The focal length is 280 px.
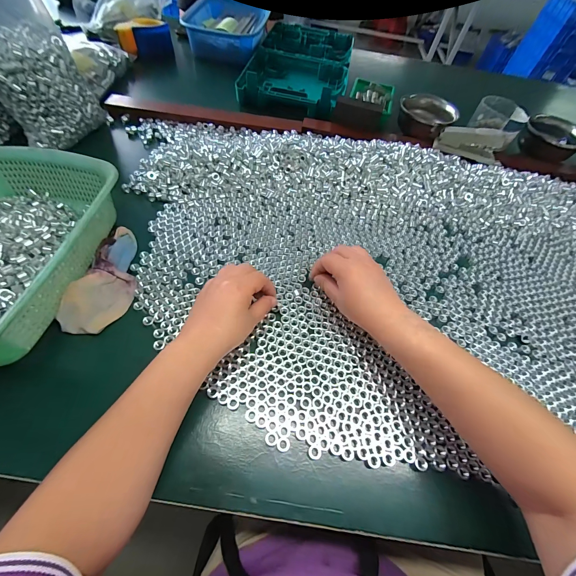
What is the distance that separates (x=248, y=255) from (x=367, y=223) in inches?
8.34

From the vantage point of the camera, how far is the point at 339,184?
50.2 centimetres

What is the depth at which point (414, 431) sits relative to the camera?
0.301 meters

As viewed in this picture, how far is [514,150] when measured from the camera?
65.3 cm

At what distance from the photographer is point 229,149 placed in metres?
0.493

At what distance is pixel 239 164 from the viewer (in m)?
0.492

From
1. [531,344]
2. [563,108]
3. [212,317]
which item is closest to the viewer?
[212,317]

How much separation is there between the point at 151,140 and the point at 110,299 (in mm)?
364

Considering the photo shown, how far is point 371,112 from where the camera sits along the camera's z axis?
1.904 ft

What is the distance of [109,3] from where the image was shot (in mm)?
735

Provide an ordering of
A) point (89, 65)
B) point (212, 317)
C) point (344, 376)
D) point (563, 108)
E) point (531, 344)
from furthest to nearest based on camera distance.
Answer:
point (563, 108) → point (89, 65) → point (531, 344) → point (344, 376) → point (212, 317)

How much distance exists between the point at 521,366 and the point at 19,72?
791 mm

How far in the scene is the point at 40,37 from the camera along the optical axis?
1.356 feet

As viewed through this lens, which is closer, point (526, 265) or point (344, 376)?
point (344, 376)

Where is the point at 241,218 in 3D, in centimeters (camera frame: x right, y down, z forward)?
(-7.5, -11.1, 45.1)

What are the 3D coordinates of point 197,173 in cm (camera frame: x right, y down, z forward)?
(-15.5, -19.5, 47.8)

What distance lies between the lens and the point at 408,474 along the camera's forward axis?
0.924 feet

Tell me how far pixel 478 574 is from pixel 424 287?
1.367 feet

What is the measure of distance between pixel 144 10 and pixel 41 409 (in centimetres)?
106.1

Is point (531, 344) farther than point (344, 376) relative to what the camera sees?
Yes

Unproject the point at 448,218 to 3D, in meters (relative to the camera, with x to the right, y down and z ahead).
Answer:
(0.286, -0.124, 0.499)

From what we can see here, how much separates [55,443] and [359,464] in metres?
0.319

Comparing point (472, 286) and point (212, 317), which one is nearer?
point (212, 317)
